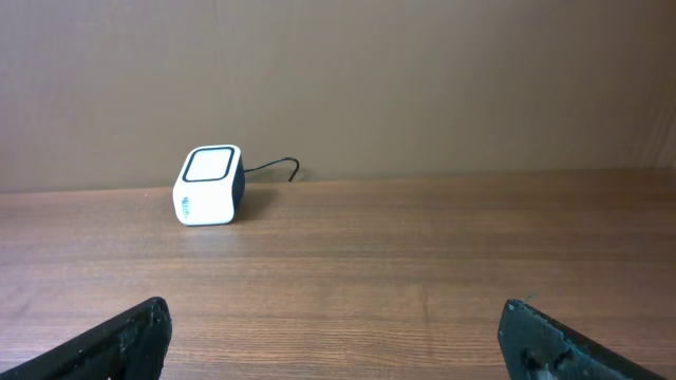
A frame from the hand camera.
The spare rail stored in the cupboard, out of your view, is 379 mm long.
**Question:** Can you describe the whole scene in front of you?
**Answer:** I see a brown wood-grain surface with a plain, dull brownish-grey backdrop behind it. A small white and dark blue device with a thin dark cable sits toward the back left, and the rest of the surface is clear. Two black gripper fingers reach in from the bottom corners.

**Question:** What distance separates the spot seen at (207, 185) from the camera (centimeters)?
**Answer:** 49.9cm

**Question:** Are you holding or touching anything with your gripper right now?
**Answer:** No, the gripper's jaws are open with nothing between them.

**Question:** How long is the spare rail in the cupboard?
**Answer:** The spare rail is 379 mm long.

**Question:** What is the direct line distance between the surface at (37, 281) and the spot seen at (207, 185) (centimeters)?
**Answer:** 23.1cm

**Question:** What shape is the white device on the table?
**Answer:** It is boxy, roughly like a cube with rounded corners.

